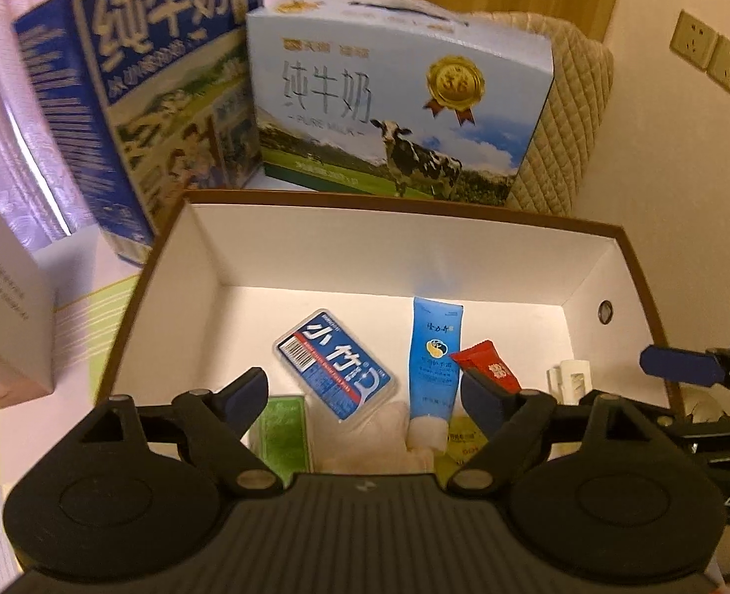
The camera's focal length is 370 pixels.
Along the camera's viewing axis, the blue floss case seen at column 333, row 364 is 262 mm out.
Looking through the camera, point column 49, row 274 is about 320 mm away.
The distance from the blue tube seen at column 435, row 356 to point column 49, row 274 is 438 mm.
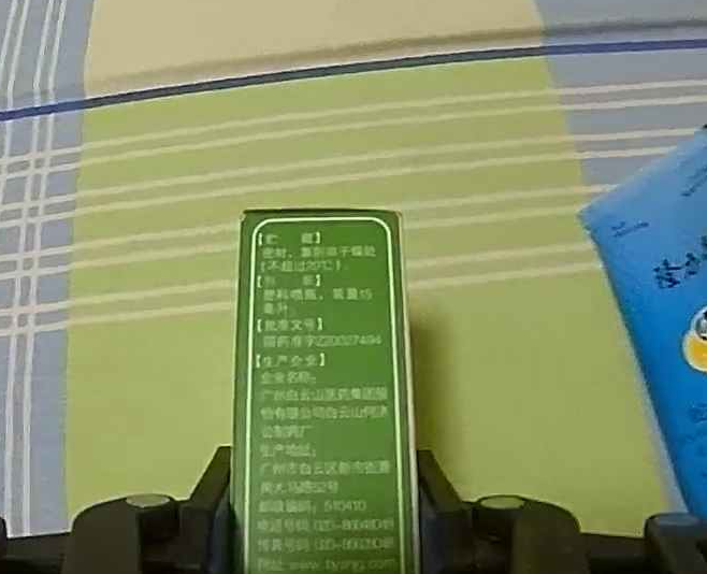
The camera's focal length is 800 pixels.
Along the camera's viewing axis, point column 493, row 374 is 198 mm out.
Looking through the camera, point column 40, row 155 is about 230 mm away.
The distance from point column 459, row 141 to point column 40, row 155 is 126 mm.
